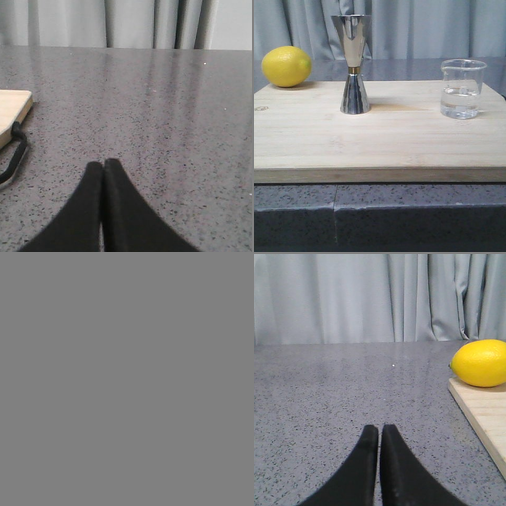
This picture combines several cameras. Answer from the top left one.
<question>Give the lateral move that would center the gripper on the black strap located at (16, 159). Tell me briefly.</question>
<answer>Probably 8 cm left.</answer>
